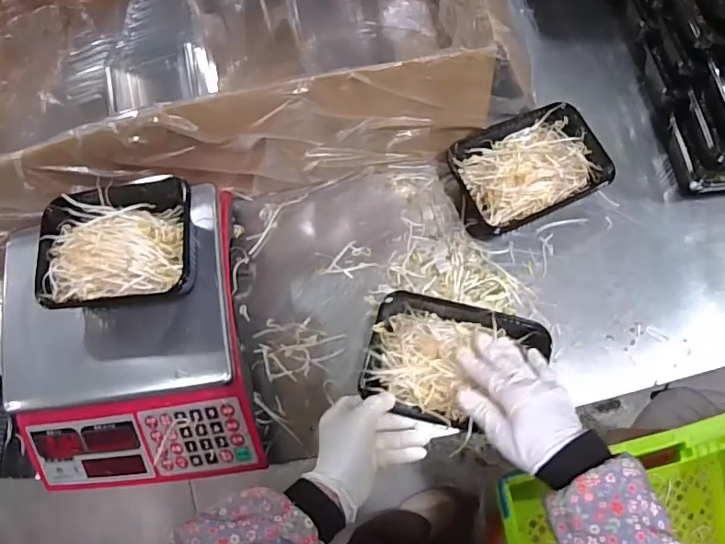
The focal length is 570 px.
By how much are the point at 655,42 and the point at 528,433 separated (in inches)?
22.25

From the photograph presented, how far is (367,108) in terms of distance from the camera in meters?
0.57

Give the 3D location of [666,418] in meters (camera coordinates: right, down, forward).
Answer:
(0.529, 0.267, 0.875)

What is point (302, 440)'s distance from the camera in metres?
0.62

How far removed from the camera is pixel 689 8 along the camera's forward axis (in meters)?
0.54

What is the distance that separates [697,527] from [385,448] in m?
0.57

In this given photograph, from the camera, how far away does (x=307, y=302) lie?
66.2 centimetres

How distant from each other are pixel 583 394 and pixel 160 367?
45.5 cm

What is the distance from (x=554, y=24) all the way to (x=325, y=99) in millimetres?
456

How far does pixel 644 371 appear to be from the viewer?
1.939 ft

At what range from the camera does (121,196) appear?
0.55 m

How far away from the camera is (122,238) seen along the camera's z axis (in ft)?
1.73

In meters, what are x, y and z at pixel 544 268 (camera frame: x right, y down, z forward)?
(0.213, -0.003, 0.642)

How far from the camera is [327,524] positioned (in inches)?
18.18

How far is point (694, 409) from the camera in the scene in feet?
2.77

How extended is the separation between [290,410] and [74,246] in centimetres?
29.7

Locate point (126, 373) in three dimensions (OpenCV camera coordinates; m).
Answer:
(-0.249, 0.105, 0.550)
